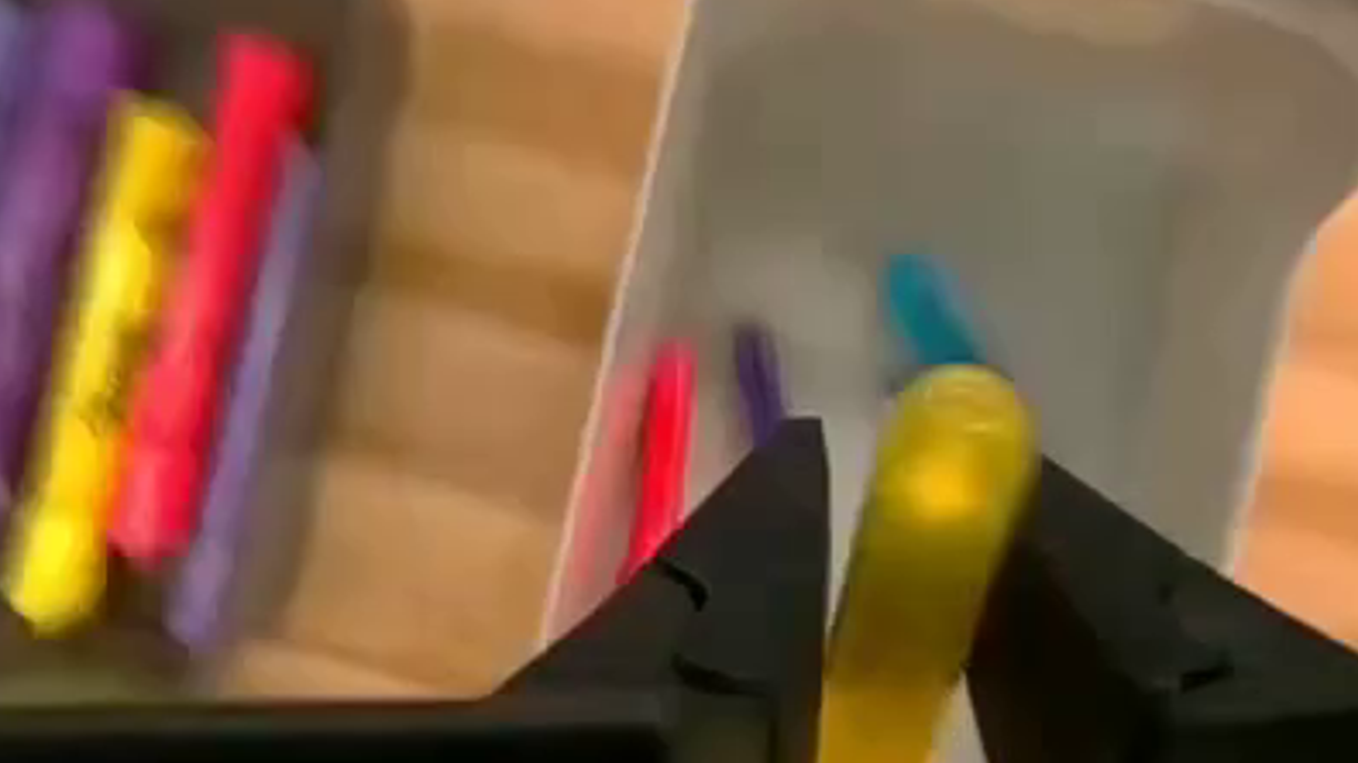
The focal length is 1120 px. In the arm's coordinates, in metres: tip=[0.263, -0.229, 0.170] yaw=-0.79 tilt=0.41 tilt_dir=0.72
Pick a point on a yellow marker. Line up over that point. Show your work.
Yellow marker: pixel (892, 585)
Spot straight below the gripper: (896, 460)
Gap right in the picture ≈ -0.004 m
Gap up in the picture ≈ -0.006 m
Picture right, in the arm's axes = (cos(yaw), sin(yaw)) = (cos(-0.79), sin(-0.79)) = (0.704, -0.710)
Picture up, in the arm's axes = (-sin(yaw), cos(yaw)) = (0.710, 0.704)
Move = gap right × picture right + gap up × picture up = -0.004 × (0.704, -0.710) + (-0.006) × (0.710, 0.704) = (-0.007, -0.001) m
Goal = tip + move = (0.263, -0.229) + (-0.007, -0.001) = (0.256, -0.230) m
Length of the move = √((-0.007)² + (-0.001)²) = 0.007 m
Lined up before moving (within 0.02 m)? 0.007 < 0.02, so yes
